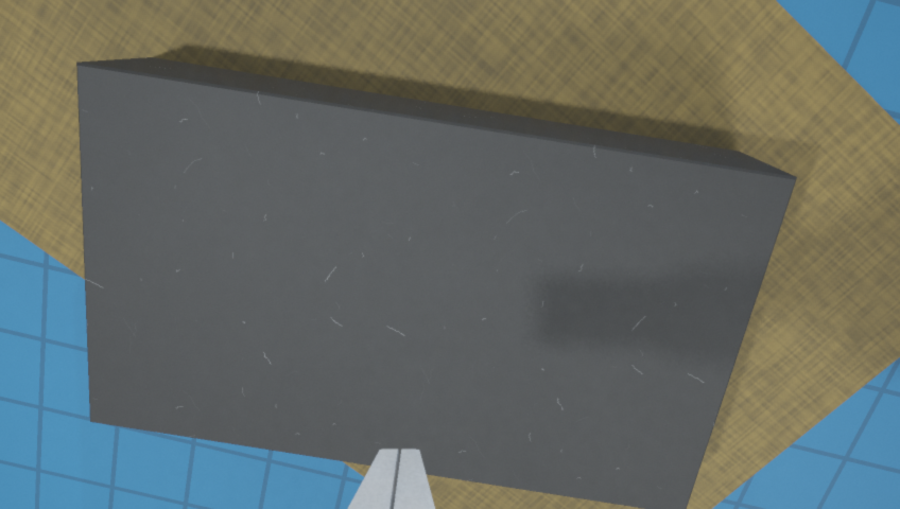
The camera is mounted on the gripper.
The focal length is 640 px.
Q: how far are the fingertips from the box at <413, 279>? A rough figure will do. 83 millimeters
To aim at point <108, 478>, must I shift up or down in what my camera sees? Down
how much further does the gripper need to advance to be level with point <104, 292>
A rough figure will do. 87 millimeters
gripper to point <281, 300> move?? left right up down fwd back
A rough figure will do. 46 millimeters to the left, 1 millimeter up, 85 millimeters forward
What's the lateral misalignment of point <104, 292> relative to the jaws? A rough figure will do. 106 millimeters to the left
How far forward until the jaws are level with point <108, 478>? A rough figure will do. 140 millimeters
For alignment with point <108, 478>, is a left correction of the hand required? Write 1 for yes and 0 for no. 1
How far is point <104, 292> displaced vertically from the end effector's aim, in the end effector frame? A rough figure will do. 3 millimeters up
